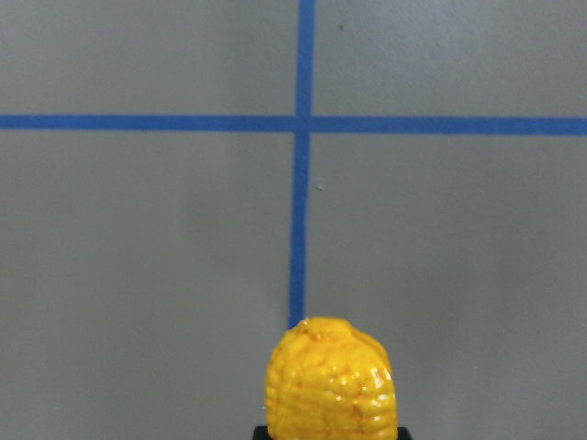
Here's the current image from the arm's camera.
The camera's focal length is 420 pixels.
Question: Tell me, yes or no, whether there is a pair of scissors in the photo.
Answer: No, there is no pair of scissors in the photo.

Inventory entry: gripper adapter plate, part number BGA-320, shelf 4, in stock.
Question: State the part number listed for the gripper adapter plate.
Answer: The part number listed for the gripper adapter plate is BGA-320.

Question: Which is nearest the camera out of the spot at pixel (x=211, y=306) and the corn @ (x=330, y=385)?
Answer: the corn @ (x=330, y=385)

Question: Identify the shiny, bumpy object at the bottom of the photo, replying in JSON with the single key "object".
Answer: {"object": "corn"}

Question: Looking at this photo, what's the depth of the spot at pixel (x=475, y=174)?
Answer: 243 mm

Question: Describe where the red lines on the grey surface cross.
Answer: The lines on the grey surface are blue, not red, and they cross in the upper middle of the photo.

